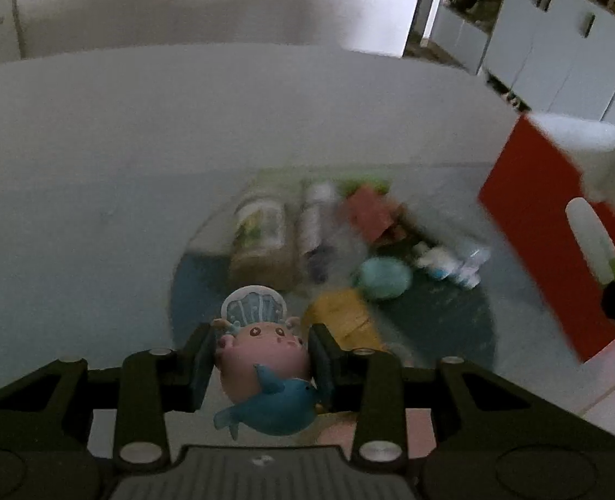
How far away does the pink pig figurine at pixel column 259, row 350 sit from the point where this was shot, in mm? Approximately 120mm
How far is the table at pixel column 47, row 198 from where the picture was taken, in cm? Approximately 26.0cm
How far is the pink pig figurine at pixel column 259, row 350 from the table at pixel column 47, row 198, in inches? Approximately 9.4in
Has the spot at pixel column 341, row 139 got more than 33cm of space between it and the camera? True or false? True
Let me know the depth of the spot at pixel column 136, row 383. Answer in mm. Approximately 81mm
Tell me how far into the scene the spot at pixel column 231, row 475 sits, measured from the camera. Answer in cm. Approximately 5.5cm
